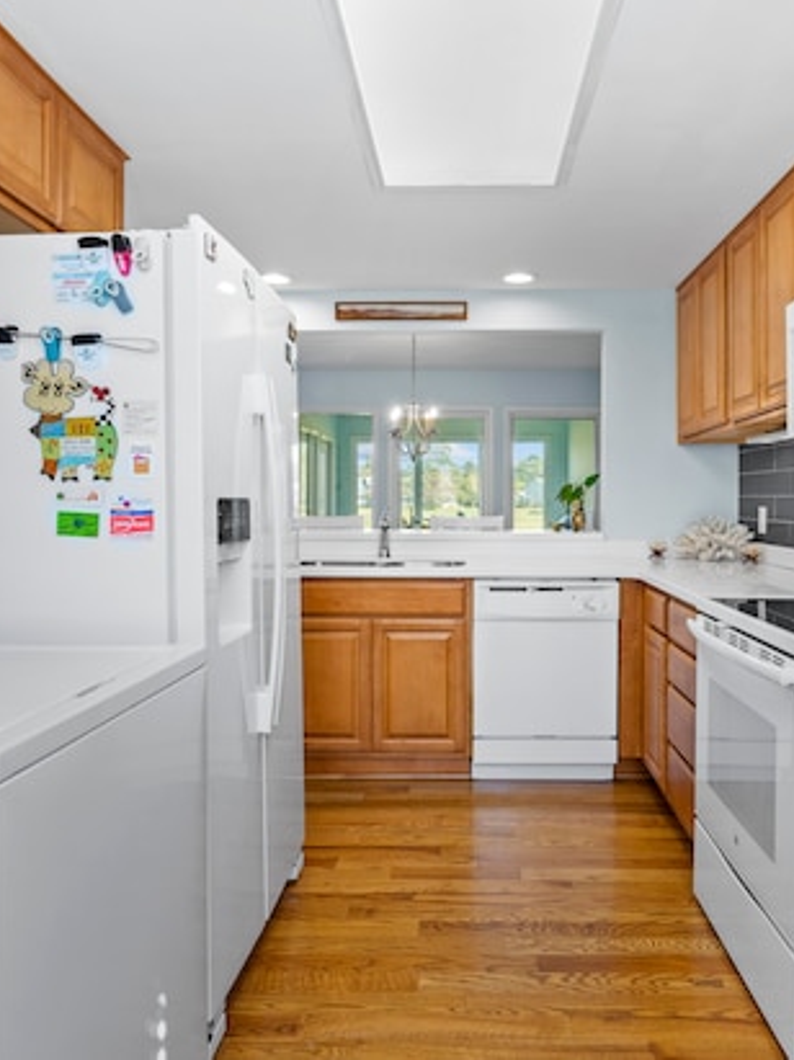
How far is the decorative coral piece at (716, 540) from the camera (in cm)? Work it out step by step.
Opposite edges: (671, 545), (759, 549)
Real size ≈ 38.3 cm
Apparent size = √((759 − 671)² + (549 − 545)²) = 88 px
Focal length ≈ 830 px
Distance = focal length × real size / apparent size = 830 × 38.3 / 88 = 361.2 cm
